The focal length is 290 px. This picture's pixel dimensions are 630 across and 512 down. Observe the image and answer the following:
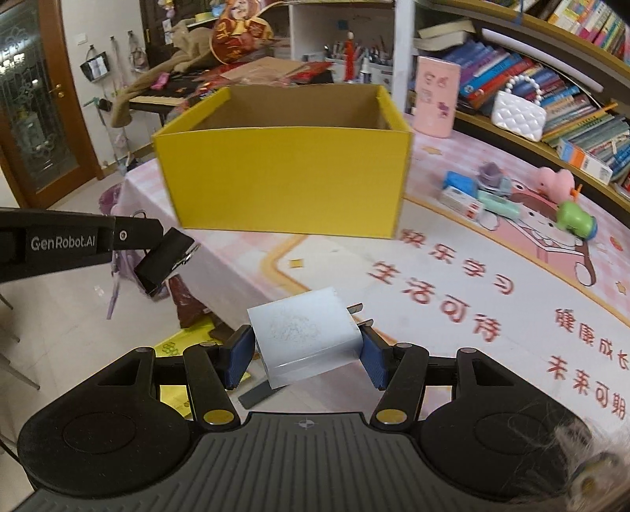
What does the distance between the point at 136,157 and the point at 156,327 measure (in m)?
1.91

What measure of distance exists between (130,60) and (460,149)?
262.1cm

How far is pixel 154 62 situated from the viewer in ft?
5.93

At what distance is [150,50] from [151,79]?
1370 millimetres

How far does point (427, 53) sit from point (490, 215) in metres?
0.50

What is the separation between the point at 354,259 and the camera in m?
0.28

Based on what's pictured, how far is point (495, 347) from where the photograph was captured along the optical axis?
0.20 meters

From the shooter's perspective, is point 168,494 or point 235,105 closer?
point 168,494

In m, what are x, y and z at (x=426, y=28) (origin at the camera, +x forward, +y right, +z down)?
(0.500, 0.293, -0.565)

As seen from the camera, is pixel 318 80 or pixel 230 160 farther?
pixel 318 80

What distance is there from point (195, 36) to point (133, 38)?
1.47 m

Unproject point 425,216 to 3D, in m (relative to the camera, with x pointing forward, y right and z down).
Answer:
(0.331, 0.144, -0.055)

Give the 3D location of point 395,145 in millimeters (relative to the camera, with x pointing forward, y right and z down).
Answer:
(225, 76, -97)

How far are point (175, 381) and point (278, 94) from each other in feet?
1.39

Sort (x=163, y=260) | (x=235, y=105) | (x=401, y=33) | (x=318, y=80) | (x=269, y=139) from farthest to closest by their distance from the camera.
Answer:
(x=318, y=80) > (x=401, y=33) > (x=235, y=105) > (x=269, y=139) > (x=163, y=260)

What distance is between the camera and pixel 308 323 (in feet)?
0.43

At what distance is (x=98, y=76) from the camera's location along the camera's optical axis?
5.111ft

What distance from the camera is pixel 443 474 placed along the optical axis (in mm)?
38

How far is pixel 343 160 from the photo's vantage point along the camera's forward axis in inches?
9.51

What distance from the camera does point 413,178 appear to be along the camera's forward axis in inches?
15.49

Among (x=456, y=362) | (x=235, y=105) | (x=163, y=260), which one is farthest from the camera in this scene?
(x=235, y=105)

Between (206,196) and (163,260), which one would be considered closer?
(163,260)

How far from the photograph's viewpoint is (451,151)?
18.71 inches
